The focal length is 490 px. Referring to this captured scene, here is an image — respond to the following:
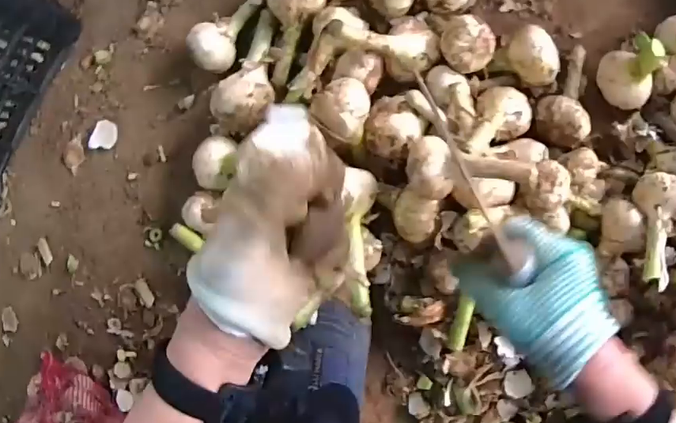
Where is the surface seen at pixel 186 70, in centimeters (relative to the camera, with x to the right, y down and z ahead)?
(-18.3, -16.2, 54.0)

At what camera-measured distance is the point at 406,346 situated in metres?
0.50

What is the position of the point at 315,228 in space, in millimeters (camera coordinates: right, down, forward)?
(-13, 10, 282)

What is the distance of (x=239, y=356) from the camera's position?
271mm

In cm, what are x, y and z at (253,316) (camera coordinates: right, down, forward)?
(-4.5, 5.3, 24.6)

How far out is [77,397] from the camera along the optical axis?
0.48 metres

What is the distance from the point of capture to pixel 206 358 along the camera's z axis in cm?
25.8

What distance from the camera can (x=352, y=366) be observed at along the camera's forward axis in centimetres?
47.9

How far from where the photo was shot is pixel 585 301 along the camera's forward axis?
0.26 metres

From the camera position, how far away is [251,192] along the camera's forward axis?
0.21 metres

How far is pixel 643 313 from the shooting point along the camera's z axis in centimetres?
43.4

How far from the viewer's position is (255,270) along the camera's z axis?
23.8 centimetres

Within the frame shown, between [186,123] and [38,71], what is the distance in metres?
0.23
